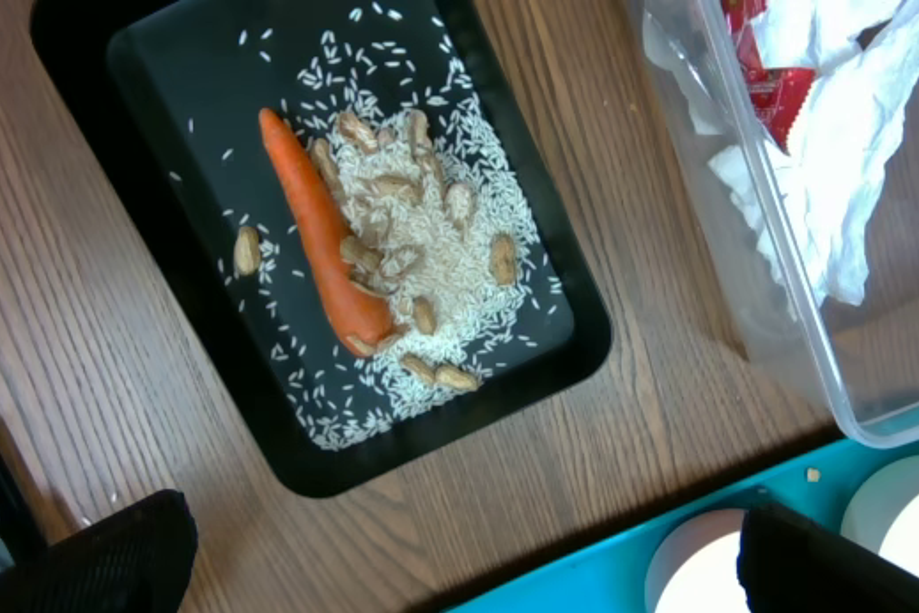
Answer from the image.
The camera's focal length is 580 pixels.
sideways and vertical correction to aim the gripper at the red wrapper near (776, 85)? (in centimetres)
Right: 14.1 cm / up: 5.4 cm

I want to know the distance between the gripper fingertips and the orange carrot near (358, 316). (in centimetres)
~22.0 cm

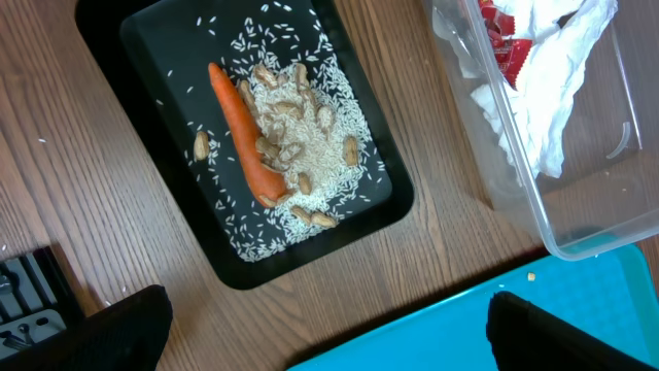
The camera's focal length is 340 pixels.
sideways and vertical correction to aim the gripper at the black tray near (104, 24)? (in centimetres)
Left: 19.8 cm / up: 7.2 cm

I want to know the distance between the gripper fingertips and the carrot near (266, 183). (in centimetres)
~21.9 cm

